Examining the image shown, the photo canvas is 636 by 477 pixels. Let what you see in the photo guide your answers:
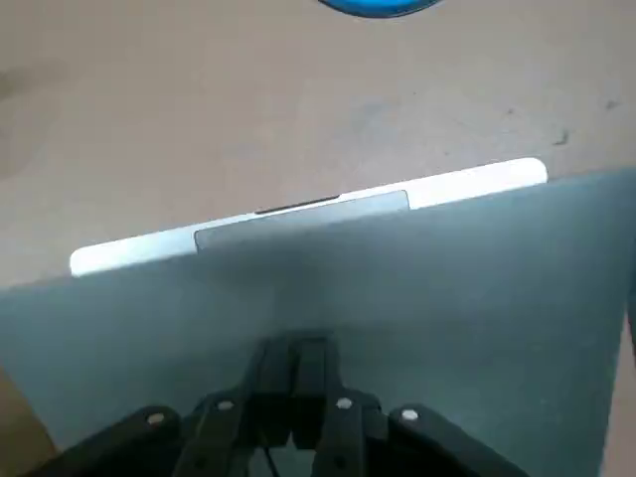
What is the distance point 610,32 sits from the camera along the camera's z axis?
0.231 metres

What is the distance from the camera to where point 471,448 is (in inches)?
3.38

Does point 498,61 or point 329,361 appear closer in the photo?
point 329,361

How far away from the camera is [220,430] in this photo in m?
0.089

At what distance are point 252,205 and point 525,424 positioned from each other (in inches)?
9.01

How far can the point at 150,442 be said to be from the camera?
0.092m

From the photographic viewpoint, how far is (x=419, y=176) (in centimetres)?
24.1

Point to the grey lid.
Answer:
[447, 299]

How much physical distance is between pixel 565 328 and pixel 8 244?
14.57 inches

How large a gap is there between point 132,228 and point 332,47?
173mm

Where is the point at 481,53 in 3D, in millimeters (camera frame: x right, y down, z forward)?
(99, -117, 235)

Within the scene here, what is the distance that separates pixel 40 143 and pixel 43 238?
62 millimetres

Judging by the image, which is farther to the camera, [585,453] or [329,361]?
[585,453]

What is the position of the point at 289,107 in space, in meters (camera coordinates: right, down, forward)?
(-0.020, -0.085, 0.242)

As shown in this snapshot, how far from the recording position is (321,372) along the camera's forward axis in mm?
122

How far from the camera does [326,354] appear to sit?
13.4 cm

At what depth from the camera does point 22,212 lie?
25.4 centimetres
